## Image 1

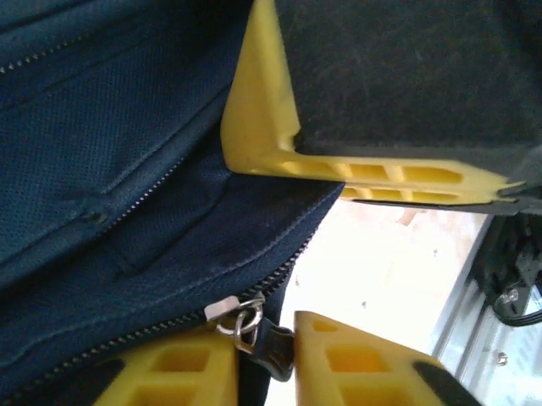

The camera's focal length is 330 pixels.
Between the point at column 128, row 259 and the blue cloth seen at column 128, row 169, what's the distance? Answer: Around 0.022 m.
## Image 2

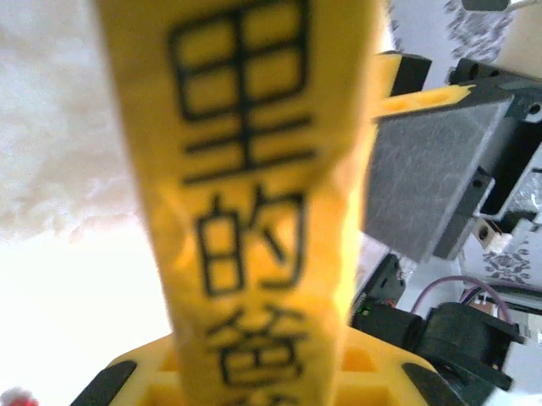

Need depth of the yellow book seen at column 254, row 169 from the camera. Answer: Around 0.045 m.
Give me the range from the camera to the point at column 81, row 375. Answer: Around 0.203 m.
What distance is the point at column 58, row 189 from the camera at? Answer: Around 0.187 m.
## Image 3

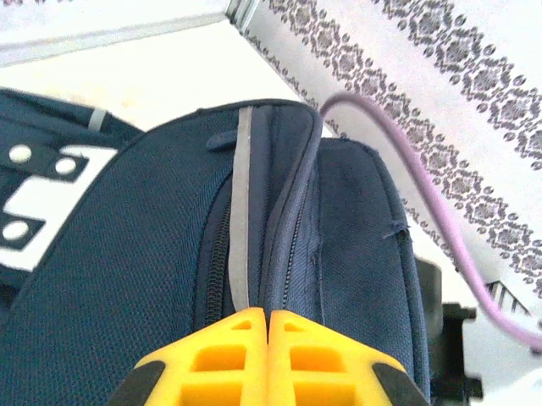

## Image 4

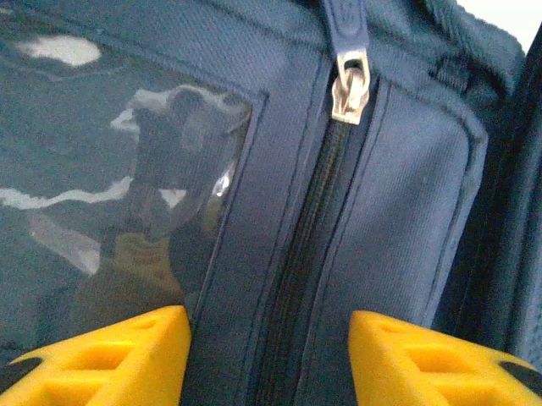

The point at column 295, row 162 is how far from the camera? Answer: Around 0.092 m.
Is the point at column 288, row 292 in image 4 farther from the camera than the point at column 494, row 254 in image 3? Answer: No.
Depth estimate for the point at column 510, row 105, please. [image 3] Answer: Around 0.478 m.
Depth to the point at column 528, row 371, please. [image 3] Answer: Around 0.183 m.
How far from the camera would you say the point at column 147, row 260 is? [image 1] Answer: Around 0.081 m.
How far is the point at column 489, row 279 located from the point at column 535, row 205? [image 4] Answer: Around 0.025 m.
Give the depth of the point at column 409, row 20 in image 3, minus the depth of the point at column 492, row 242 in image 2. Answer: 0.380 m.
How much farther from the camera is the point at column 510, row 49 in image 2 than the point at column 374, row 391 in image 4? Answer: 0.327 m.
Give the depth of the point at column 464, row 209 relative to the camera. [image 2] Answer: Around 0.117 m.
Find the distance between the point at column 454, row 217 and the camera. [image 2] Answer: Around 0.120 m.
